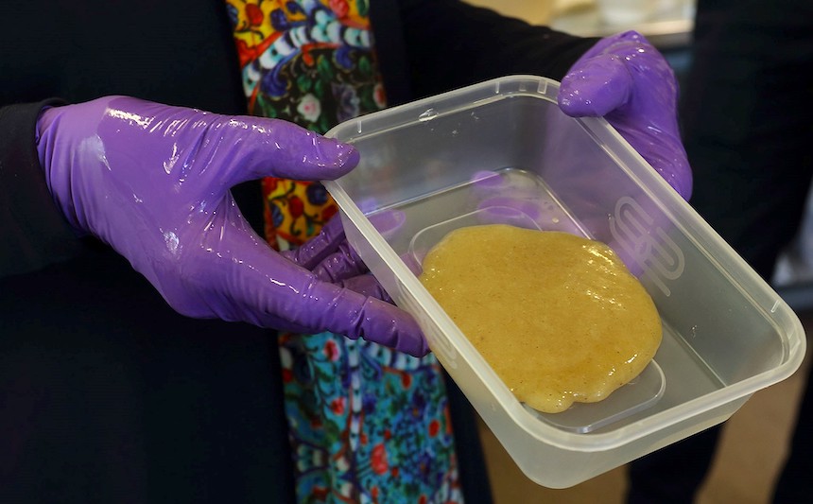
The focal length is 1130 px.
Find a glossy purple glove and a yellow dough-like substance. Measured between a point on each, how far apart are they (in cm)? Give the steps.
Glossy purple glove: pixel (202, 221), depth ≈ 40.6 cm
Yellow dough-like substance: pixel (545, 311), depth ≈ 43.7 cm
Difference across the image ≈ 13.2 cm
Depth difference = 43.7 − 40.6 = 3.1 cm
Straight-line distance = √(difference across the image² + depth difference²) = √(13.2² + 3.1²) = 13.6 cm
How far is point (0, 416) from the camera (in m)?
0.423
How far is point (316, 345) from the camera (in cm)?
46.4
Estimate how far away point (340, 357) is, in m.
0.469
